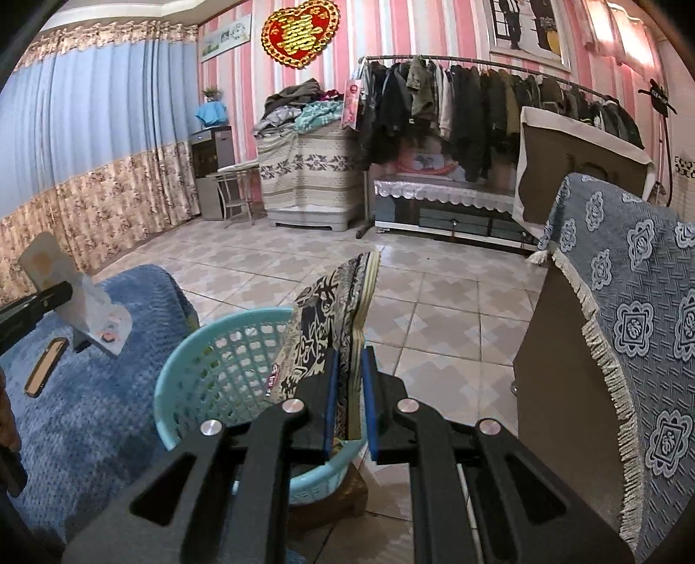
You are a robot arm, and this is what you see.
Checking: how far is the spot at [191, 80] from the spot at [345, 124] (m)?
I'd say 2.277 m.
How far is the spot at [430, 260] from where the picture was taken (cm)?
160.0 cm.
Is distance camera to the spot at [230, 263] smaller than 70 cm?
No
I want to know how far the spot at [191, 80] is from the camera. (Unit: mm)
I'd estimate 2025 mm.
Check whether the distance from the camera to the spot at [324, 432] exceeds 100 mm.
No
